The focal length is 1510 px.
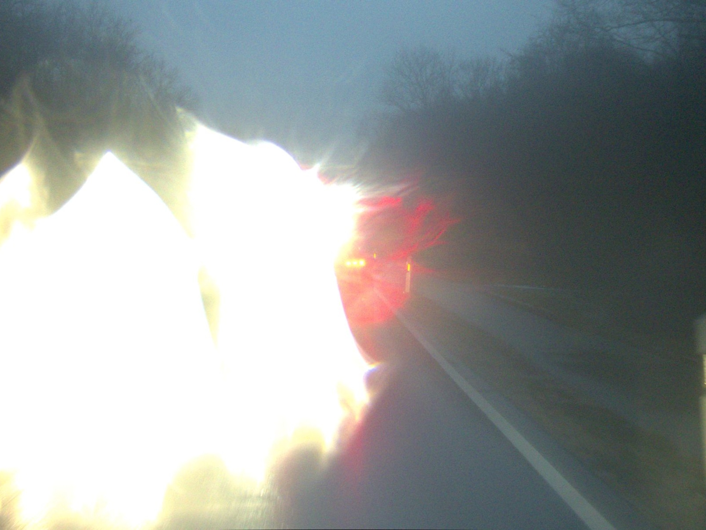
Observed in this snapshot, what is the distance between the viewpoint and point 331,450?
23564 mm

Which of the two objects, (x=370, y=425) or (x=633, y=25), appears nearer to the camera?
(x=370, y=425)

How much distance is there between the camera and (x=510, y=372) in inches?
721

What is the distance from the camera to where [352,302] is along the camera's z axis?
23765mm

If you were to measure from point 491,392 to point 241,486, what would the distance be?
629 centimetres

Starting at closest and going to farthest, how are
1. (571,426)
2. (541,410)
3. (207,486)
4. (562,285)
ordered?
1. (207,486)
2. (571,426)
3. (541,410)
4. (562,285)

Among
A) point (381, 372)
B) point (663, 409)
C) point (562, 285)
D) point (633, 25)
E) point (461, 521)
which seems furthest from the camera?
point (562, 285)

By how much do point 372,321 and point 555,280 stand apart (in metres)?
35.9

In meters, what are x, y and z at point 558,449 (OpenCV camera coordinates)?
(1.44, 1.28, 10.58)

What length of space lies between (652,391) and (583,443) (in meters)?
2.97

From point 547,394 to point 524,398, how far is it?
39cm

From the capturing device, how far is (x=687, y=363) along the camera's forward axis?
8872mm

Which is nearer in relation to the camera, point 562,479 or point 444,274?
point 562,479

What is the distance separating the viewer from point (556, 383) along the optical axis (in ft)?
56.0

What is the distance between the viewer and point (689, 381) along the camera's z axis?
29.0 ft

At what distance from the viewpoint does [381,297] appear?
2375 centimetres

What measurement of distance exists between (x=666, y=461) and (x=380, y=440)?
12.8m

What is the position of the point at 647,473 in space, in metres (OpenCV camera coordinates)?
(2.04, 1.43, 10.50)

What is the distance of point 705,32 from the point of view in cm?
3361

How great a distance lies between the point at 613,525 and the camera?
26.5 feet

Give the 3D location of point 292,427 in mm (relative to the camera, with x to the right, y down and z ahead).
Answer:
(-948, 2538, 23728)

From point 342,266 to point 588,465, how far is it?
12.8m
